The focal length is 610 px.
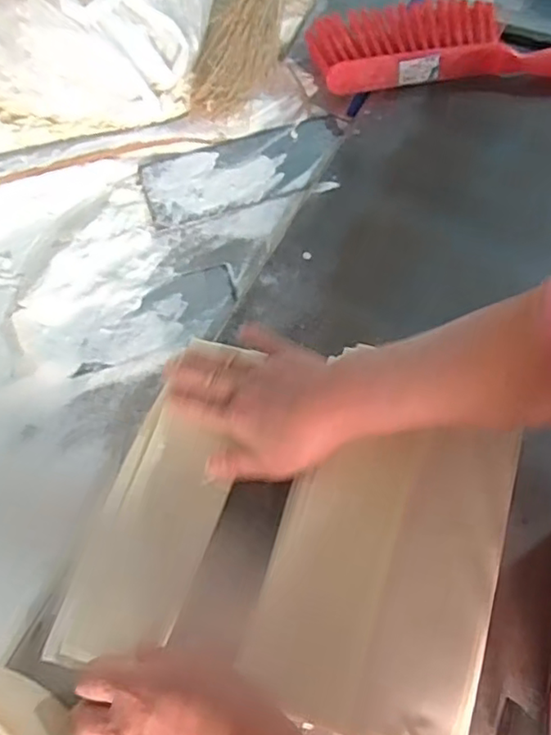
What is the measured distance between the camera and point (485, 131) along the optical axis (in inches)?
22.09

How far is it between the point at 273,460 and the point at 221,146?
34.9cm

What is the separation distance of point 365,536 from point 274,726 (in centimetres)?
12.5

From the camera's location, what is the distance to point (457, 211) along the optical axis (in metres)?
0.547

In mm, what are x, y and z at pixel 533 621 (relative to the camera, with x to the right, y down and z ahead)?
(186, 183, 417)

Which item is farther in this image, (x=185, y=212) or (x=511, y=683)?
(x=185, y=212)

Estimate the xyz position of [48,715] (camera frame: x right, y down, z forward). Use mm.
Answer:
(-147, 230, 415)

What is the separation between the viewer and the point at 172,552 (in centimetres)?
45.9

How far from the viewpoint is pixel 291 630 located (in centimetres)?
39.2

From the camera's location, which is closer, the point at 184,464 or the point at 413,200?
the point at 184,464

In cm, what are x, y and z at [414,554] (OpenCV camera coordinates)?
(9.5, 12.7, 40.2)

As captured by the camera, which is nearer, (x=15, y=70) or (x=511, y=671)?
(x=511, y=671)

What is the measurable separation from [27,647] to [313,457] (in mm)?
250

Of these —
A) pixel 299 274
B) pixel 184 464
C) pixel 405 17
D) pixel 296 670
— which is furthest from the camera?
pixel 405 17

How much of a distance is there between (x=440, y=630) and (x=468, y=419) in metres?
0.145

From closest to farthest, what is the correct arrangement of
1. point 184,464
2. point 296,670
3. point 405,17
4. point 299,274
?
point 296,670 < point 184,464 < point 299,274 < point 405,17

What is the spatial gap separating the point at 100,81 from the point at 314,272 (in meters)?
0.277

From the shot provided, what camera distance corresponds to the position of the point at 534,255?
532 millimetres

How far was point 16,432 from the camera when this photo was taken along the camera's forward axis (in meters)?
0.541

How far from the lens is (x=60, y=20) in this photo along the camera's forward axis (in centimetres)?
57.3

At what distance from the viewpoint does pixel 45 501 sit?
0.516 meters

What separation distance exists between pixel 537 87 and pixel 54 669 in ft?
2.127

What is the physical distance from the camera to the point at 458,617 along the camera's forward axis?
1.284ft
